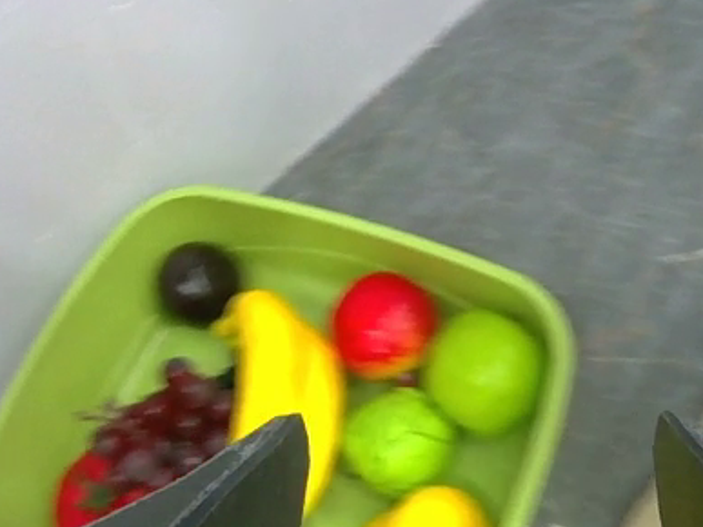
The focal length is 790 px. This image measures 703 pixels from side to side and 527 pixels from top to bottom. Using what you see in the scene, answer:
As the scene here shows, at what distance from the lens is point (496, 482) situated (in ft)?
1.608

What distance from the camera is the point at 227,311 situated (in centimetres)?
59.7

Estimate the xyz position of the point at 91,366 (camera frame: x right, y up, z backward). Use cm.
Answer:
(-18.4, -7.6, -60.4)

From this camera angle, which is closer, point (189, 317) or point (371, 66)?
point (189, 317)

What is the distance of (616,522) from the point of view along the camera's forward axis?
0.459 meters

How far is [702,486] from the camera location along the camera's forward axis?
0.352 ft

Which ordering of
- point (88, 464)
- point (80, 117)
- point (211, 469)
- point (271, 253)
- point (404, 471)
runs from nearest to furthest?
1. point (211, 469)
2. point (404, 471)
3. point (88, 464)
4. point (80, 117)
5. point (271, 253)

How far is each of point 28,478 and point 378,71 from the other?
411 millimetres

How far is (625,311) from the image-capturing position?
52.3cm

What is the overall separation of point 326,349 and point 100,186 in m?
0.206

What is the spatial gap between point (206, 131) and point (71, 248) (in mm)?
128

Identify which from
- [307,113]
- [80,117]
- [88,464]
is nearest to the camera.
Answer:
[88,464]

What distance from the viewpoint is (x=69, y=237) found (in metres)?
0.607

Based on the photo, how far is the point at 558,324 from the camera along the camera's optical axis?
451 mm

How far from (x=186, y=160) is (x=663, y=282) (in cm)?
36.3

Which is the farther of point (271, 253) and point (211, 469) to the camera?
point (271, 253)

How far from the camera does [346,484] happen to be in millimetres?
528

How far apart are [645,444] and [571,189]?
8.05 inches

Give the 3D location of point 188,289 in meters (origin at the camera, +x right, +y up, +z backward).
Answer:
(-0.112, -0.020, -0.585)

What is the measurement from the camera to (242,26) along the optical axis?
0.591 m

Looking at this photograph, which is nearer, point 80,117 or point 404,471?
point 404,471

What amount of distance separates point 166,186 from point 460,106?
240 millimetres

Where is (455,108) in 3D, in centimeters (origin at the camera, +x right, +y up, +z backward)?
(8.8, 12.8, -65.9)
